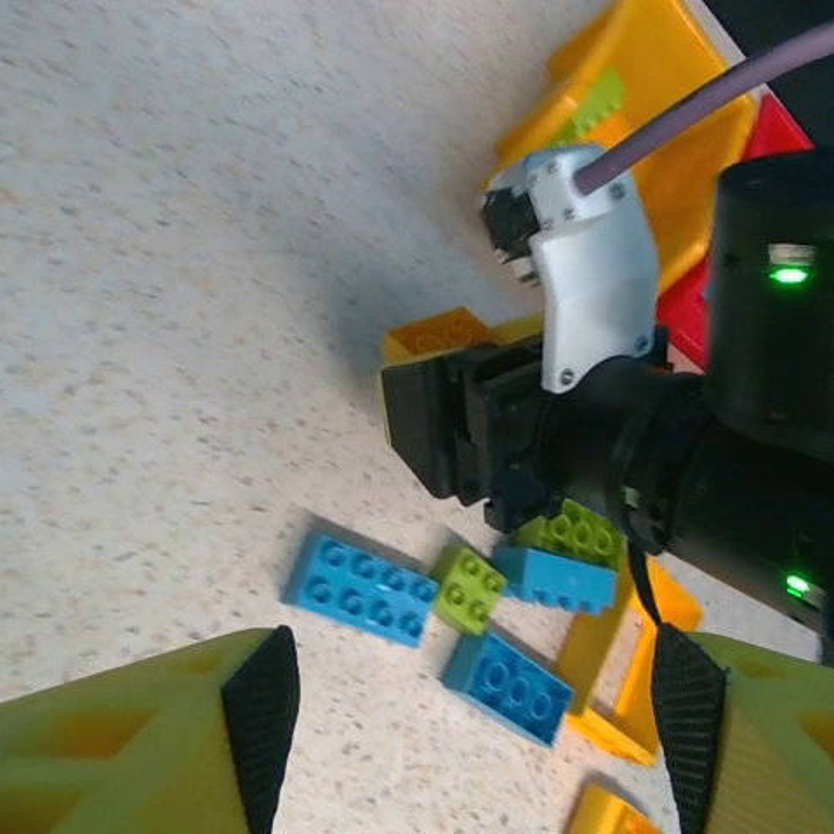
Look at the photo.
Query: Starting from the blue brick at (341, 582), which way in the image do you go to reach the yellow bin at (643, 42): up or down? Answer in JSON.
Result: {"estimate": "up"}
Query: Pick the blue brick at (341, 582) as your reference: is the green brick at (473, 586) to the left or to the right in the frame? Answer in JSON.
Result: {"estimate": "right"}
Query: The blue brick at (341, 582) is the destination. Which way should the blue lego at (508, 685) be pushed: left or right? Answer in JSON.
Result: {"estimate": "left"}
Query: Quick check: is the green brick at (473, 586) more than 7.4 cm wide? Answer in JSON.
Result: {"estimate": false}
Query: To reach the blue brick at (341, 582), does the yellow bin at (643, 42) need to go left or right, judging by the image? Answer in JSON.
Result: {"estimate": "left"}
Query: If someone slid the green brick at (473, 586) over to the yellow bin at (643, 42), would it travel up or down in the frame? Answer in JSON.
Result: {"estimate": "up"}
Query: Is the blue brick at (341, 582) less than 1 cm wide? Answer in JSON.
Result: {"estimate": false}
Query: in the photo, does the blue lego at (508, 685) have to go down or up to get to the yellow bin at (643, 42)? Answer in JSON.
Result: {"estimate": "up"}
